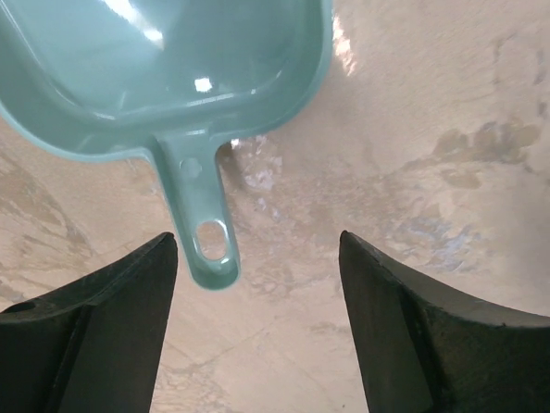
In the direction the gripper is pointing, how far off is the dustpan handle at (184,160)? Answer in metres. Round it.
approximately 0.04 metres
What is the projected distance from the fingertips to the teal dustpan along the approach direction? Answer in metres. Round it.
approximately 0.07 metres
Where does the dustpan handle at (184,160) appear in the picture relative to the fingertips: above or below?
above
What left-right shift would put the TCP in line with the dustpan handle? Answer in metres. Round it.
left 0.03 metres
